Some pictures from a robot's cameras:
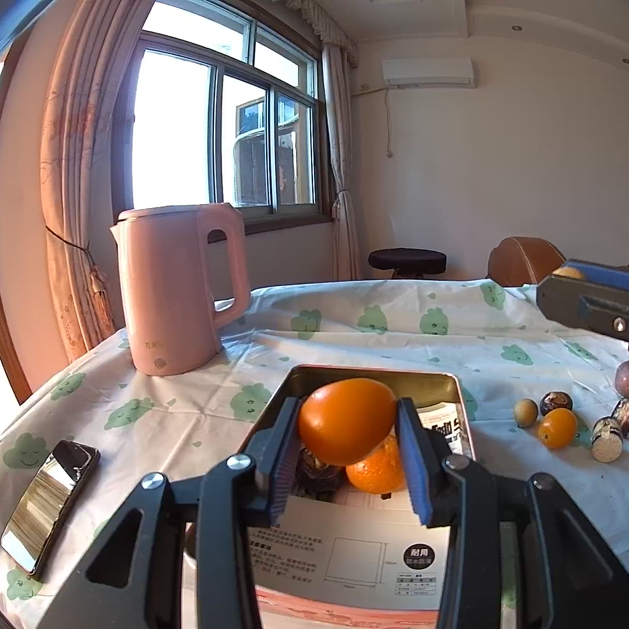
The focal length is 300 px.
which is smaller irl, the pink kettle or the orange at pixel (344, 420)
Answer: The orange
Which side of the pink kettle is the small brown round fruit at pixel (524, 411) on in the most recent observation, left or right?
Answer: Right
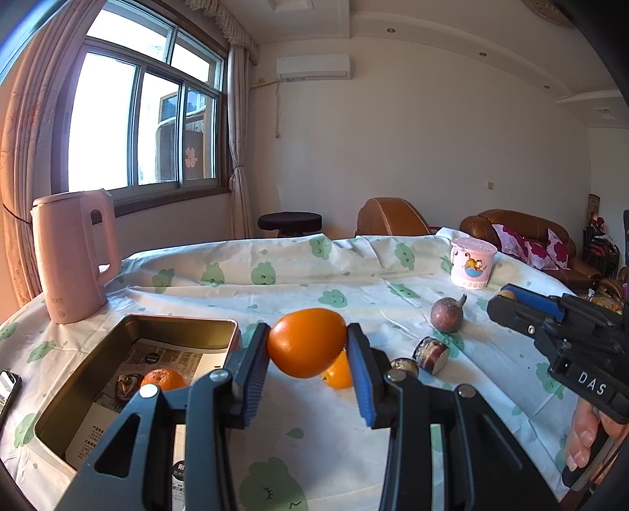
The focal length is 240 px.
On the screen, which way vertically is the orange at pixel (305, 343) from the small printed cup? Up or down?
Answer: Down
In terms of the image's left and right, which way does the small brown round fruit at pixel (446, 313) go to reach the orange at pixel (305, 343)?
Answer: Left
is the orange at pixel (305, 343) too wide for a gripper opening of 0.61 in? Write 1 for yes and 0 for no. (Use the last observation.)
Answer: 1
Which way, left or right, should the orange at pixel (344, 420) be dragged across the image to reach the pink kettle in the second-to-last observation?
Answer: Left
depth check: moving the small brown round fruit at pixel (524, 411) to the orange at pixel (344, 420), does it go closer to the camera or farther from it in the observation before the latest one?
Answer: Closer
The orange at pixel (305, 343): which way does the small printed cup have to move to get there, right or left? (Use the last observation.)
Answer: Left
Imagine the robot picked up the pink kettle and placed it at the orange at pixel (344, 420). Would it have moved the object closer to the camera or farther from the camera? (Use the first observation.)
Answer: Closer
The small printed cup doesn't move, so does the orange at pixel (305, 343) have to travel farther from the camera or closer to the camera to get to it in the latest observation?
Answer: Farther
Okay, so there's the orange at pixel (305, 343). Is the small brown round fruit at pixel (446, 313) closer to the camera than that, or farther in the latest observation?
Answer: Farther
